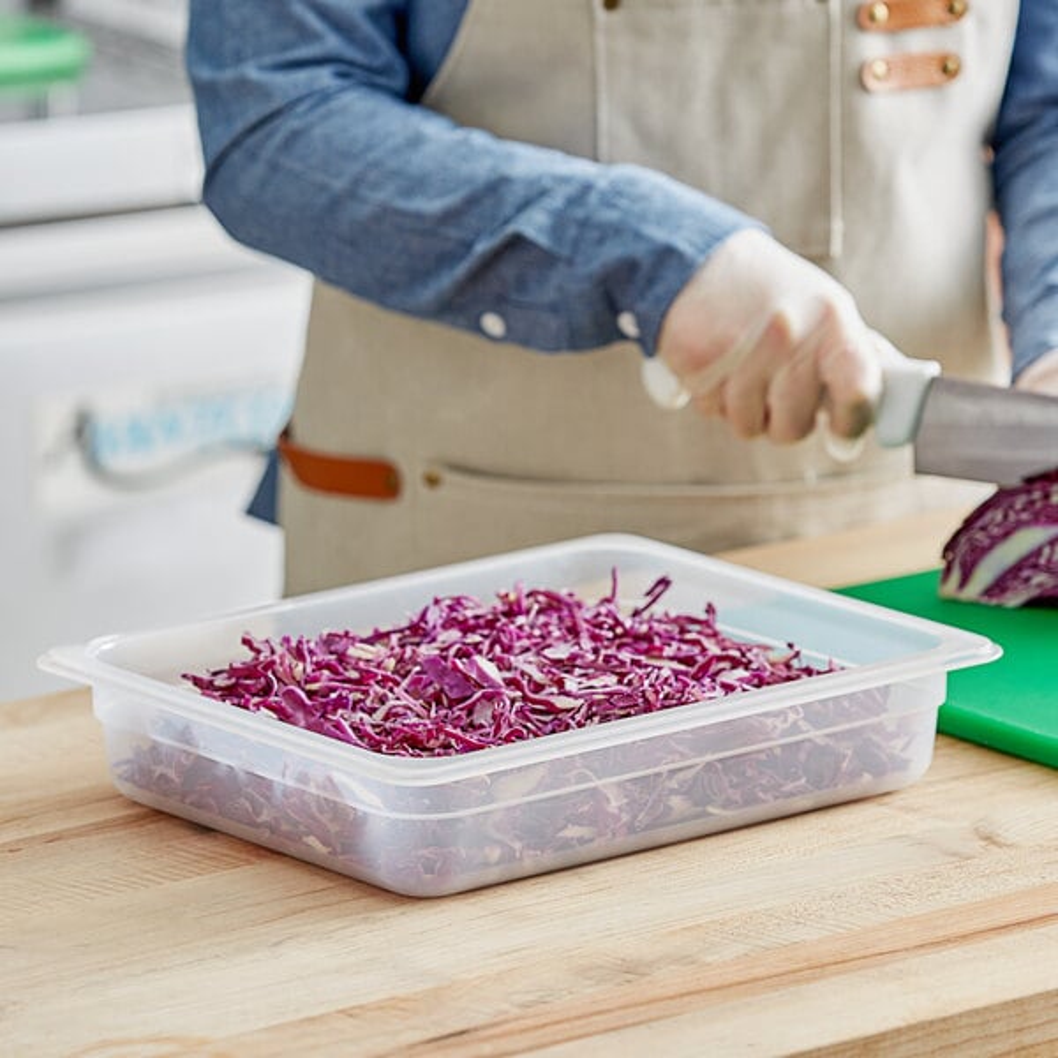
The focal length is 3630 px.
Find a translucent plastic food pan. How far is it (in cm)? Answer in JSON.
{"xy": [528, 774], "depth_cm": 136.2}
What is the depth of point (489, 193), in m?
1.718
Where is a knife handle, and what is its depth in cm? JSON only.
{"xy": [887, 409], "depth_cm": 167.7}
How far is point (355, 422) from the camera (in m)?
1.903
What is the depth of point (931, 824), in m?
1.431
